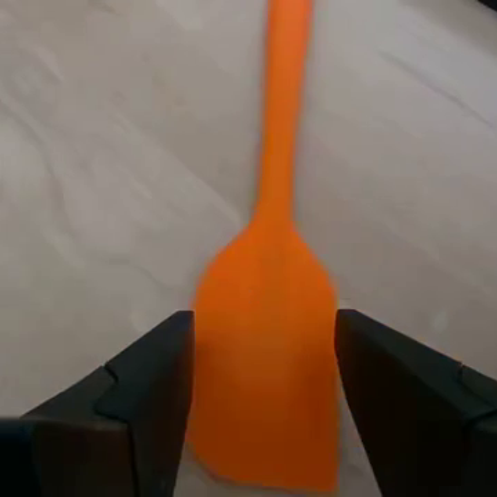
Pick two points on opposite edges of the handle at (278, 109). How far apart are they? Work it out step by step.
Physical size ≈ 1.2 cm
Opposite edges: (264, 108), (299, 111)
Apparent size = √((299 − 264)² + (111 − 108)²) = 35 px
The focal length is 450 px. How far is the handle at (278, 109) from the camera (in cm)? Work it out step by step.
Distance = focal length × physical size ÷ apparent size = 450 × 1.2 ÷ 35 = 15.4 cm
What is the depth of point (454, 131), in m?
0.159
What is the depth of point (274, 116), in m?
0.151
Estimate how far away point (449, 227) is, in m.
0.139
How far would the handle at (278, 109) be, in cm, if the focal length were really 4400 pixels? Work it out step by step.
Distance = focal length × physical size ÷ apparent size = 4400 × 1.2 ÷ 35 = 150.9 cm
